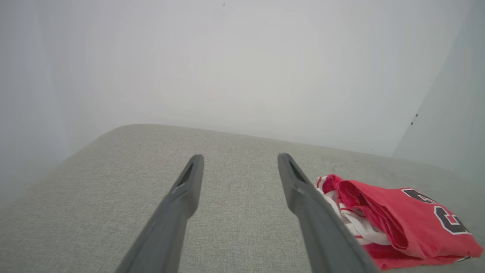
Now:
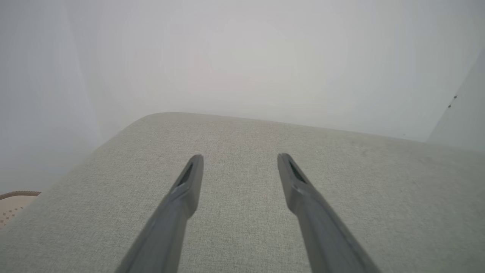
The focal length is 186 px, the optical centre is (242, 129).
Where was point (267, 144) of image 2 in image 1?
[241, 160]
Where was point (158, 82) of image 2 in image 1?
[133, 92]
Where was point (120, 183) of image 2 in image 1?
[82, 203]
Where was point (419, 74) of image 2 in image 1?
[384, 93]
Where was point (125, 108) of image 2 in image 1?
[97, 118]
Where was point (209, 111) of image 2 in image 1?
[186, 123]
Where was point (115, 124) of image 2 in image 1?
[85, 134]
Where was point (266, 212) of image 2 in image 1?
[236, 232]
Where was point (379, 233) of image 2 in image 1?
hidden
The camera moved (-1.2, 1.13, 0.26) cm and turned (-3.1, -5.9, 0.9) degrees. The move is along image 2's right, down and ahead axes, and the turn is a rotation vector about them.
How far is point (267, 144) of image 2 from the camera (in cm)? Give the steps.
Same point in image 1: (241, 160)
Lens distortion: small
With the camera's turn undone = (241, 160) rotated by (3.1, 5.9, -0.9) degrees = (261, 150)
Disparity in x = 261 - 267 = -6 px, too small to triangulate
Estimated depth ~ 37.7 cm
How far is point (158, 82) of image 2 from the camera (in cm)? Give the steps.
Same point in image 1: (133, 92)
Lens distortion: small
With the camera's turn undone = (133, 92) rotated by (3.1, 5.9, -0.9) degrees = (156, 85)
Disparity in y = 85 - 82 = 3 px, too small to triangulate
Estimated depth ~ 68.0 cm
